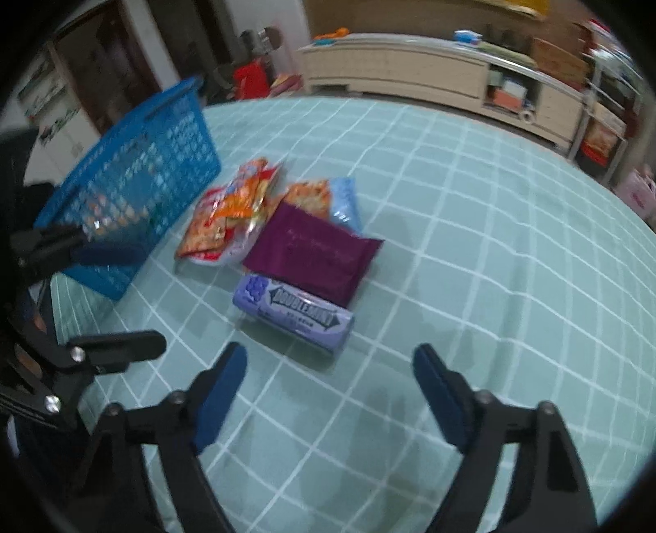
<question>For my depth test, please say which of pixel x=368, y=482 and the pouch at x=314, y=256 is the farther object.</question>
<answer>the pouch at x=314, y=256</answer>
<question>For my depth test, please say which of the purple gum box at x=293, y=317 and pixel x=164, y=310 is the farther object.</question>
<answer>pixel x=164, y=310</answer>
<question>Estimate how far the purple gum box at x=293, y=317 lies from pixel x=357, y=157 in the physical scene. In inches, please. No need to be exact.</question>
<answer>7 in</answer>
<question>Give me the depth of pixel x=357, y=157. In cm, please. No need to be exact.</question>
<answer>22 cm</answer>
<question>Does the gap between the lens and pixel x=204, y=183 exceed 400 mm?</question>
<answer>no</answer>
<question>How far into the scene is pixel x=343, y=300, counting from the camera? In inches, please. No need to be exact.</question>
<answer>6 in</answer>
